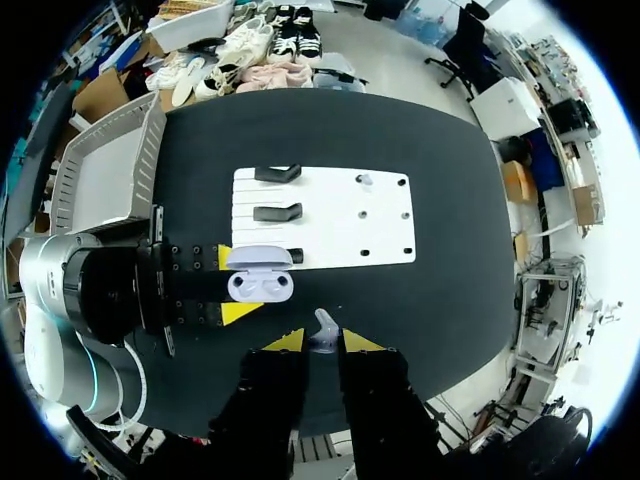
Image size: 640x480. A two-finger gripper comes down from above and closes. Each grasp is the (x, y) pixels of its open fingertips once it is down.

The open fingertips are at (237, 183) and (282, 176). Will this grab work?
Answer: No

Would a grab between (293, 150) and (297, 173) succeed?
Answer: No

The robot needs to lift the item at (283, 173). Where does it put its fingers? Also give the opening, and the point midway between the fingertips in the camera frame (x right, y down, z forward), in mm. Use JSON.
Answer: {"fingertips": [[277, 190], [278, 165]], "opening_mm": 41, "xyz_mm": [-70, -111, 300]}

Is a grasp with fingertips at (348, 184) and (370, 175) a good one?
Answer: Yes

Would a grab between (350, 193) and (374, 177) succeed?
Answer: Yes

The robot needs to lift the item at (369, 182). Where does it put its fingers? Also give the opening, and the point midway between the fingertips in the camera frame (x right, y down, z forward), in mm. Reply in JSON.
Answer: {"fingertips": [[355, 173], [368, 191]], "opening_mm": 37, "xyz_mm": [60, -111, 324]}

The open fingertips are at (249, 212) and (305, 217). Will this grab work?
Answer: Yes

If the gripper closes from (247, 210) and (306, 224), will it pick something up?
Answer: Yes

